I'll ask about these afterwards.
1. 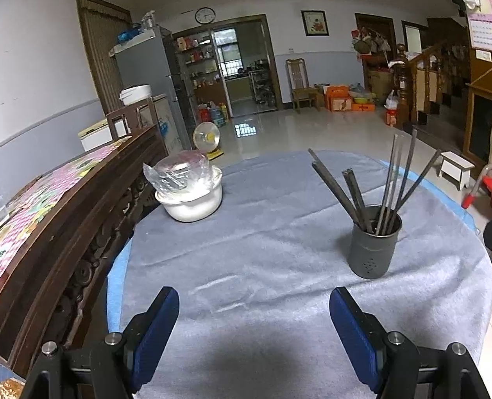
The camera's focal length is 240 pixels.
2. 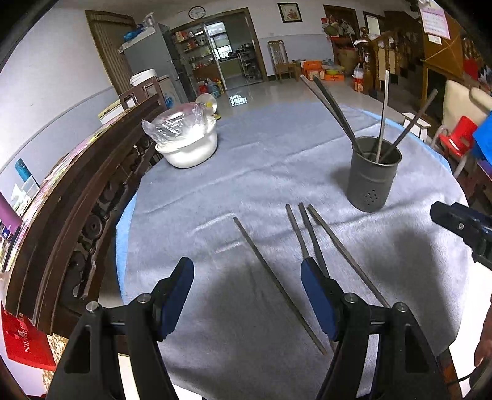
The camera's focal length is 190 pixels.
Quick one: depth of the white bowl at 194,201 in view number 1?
56.1 centimetres.
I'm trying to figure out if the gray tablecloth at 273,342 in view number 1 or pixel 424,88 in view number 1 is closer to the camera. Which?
The gray tablecloth at 273,342 in view number 1.
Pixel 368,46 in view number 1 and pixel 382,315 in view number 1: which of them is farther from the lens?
Pixel 368,46 in view number 1.
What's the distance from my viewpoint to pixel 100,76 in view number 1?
205.5 centimetres.
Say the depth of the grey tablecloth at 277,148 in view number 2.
46.2 centimetres.
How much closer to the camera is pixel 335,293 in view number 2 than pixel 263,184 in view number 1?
63.1 centimetres.
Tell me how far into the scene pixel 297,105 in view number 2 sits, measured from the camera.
66.1 centimetres.
